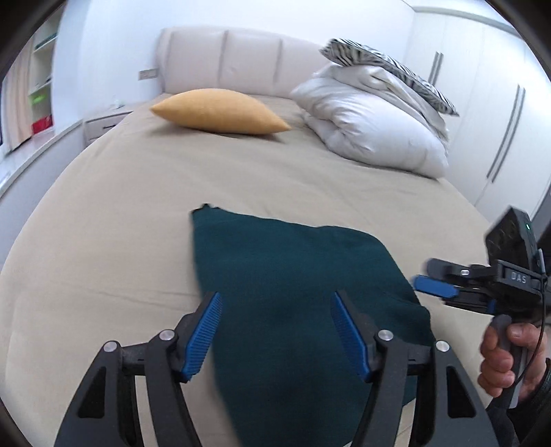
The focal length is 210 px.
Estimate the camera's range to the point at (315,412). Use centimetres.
12 centimetres.
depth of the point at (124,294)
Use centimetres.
18 centimetres.
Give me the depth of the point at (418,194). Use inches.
22 inches.
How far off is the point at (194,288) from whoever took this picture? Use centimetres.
21 centimetres.
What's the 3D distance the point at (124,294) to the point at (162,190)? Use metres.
0.20 metres.
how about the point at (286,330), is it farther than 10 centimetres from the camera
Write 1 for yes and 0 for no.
1
